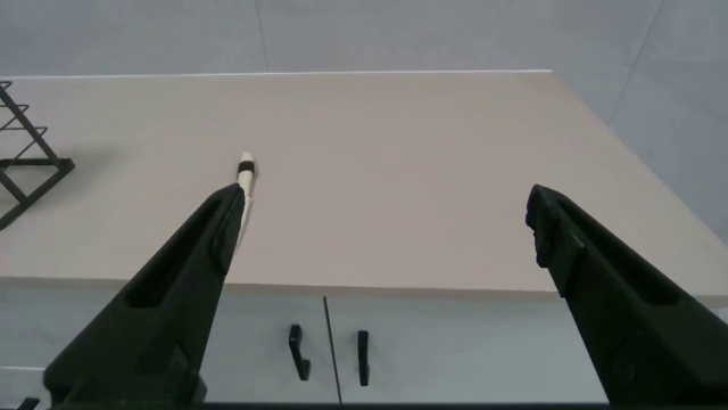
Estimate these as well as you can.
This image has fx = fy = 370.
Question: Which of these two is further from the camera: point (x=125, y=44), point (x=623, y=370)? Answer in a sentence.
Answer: Depth comparison of point (x=125, y=44) and point (x=623, y=370): the farther is point (x=125, y=44).

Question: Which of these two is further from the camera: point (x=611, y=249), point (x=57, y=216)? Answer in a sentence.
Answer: Depth comparison of point (x=611, y=249) and point (x=57, y=216): the farther is point (x=57, y=216).

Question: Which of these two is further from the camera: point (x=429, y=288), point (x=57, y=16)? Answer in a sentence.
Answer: Depth comparison of point (x=429, y=288) and point (x=57, y=16): the farther is point (x=57, y=16).

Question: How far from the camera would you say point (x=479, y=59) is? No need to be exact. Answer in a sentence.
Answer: Looking through the camera, point (x=479, y=59) is about 0.81 m away.

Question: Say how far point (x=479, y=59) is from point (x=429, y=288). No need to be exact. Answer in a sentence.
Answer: In the real scene, point (x=479, y=59) and point (x=429, y=288) are separated by 0.62 m, point to point.

